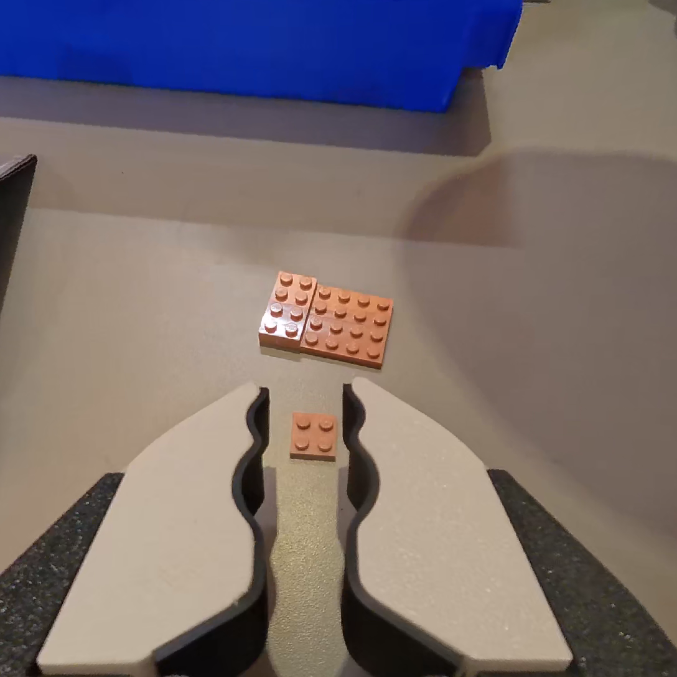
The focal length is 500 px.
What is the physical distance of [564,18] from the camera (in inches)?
14.50

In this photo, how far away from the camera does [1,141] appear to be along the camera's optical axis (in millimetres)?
255

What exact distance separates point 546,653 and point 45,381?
181 millimetres

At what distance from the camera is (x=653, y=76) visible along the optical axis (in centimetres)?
33.6

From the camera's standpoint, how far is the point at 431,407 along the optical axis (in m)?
0.187

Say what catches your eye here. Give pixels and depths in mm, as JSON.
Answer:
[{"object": "brown plate assembly", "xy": [330, 320], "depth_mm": 204}]

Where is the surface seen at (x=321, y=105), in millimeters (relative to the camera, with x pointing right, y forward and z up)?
(-11, 293, 119)

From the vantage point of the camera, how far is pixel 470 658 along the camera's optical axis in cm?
5.8

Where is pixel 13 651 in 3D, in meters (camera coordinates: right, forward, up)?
(-0.042, 0.056, -0.040)

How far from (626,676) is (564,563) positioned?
0.017 m

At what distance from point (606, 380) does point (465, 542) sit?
0.151 metres

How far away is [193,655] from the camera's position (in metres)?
0.059

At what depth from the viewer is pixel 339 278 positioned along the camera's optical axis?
0.726ft

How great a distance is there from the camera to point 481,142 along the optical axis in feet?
0.934
